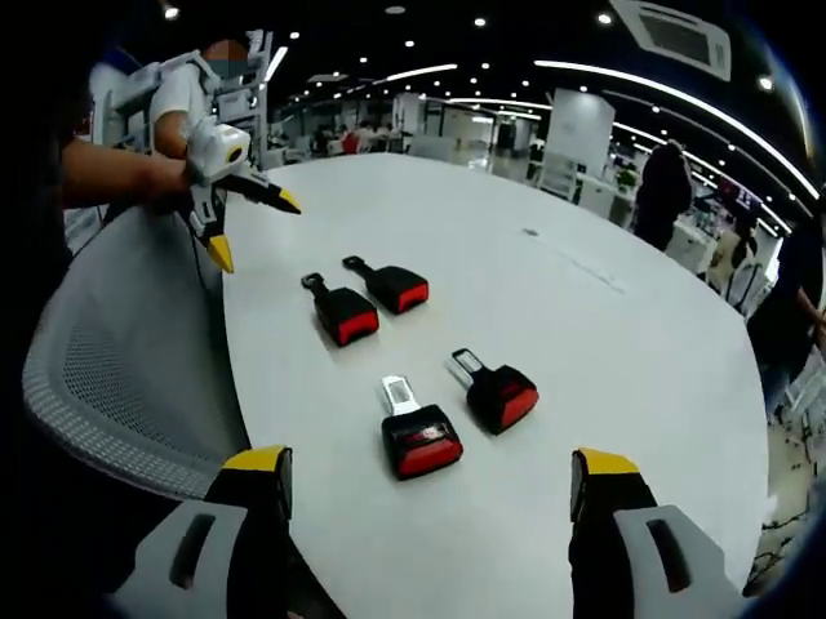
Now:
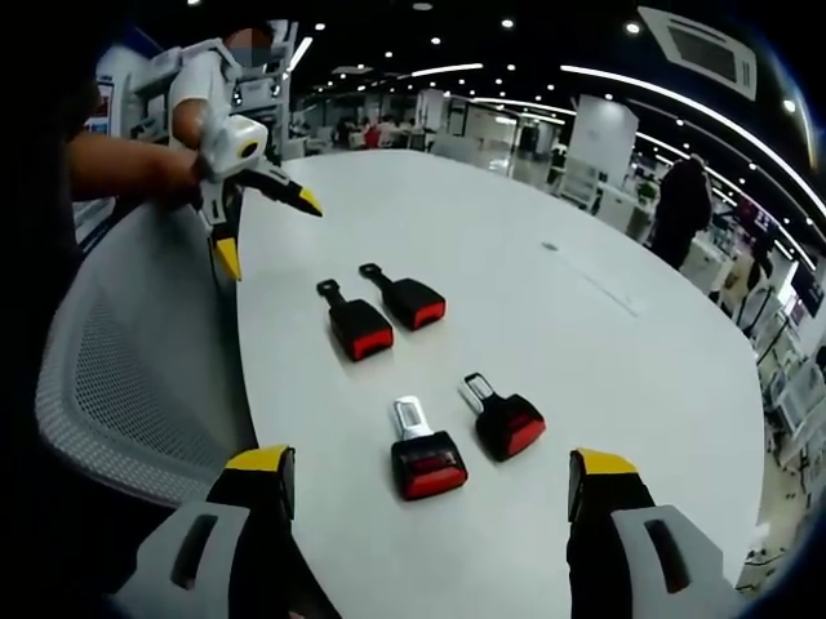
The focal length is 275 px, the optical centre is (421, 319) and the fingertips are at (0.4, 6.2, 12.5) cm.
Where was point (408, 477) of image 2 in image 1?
[400, 454]
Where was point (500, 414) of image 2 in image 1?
[490, 385]
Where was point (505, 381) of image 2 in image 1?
[493, 354]
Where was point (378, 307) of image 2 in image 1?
[362, 293]
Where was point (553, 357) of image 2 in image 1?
[540, 332]
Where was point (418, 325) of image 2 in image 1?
[403, 309]
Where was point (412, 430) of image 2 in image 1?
[401, 406]
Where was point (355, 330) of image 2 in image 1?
[340, 316]
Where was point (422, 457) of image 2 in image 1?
[413, 432]
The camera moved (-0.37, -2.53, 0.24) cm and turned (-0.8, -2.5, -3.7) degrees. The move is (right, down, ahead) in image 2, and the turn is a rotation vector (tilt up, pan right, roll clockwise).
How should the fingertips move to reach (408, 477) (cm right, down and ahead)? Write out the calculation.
Same point in image 1: (400, 454)
Lens distortion: too large to triangulate
Estimated depth: about 17.6 cm
Right of the camera: about -0.9 cm
Down from the camera: about 11.6 cm
Offset = (right, down, depth) - fingertips = (-0.9, 11.6, 17.6) - (0.4, 6.2, 12.5) = (-1.3, 5.4, 5.1) cm
Would the fingertips close on that exact spot? no
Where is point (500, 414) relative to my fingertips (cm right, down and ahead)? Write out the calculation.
Same point in image 1: (490, 385)
Lens distortion: too large to triangulate
Estimated depth: about 21.7 cm
Right of the camera: about 6.7 cm
Down from the camera: about 8.1 cm
Offset = (right, down, depth) - fingertips = (6.7, 8.1, 21.7) - (0.4, 6.2, 12.5) = (6.3, 1.9, 9.2) cm
Would the fingertips close on that exact spot? no
